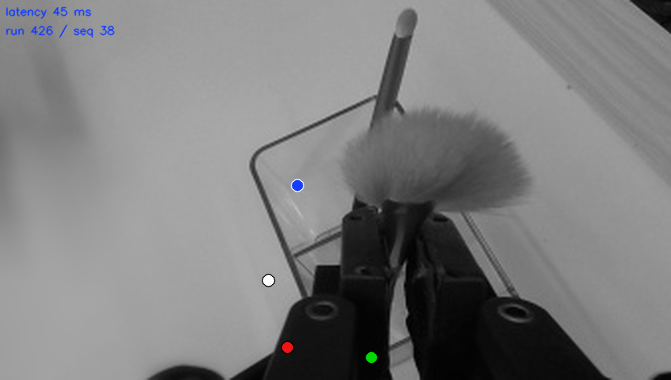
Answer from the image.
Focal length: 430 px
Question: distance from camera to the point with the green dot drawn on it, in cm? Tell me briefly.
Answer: Somewhere near 7.7 cm.

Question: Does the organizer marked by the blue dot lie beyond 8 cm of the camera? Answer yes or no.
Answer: Yes.

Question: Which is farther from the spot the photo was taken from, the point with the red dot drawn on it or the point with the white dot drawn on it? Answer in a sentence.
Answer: Farther: the point with the white dot drawn on it

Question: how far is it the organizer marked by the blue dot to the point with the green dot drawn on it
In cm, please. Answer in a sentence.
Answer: It comes to 11.0 cm.

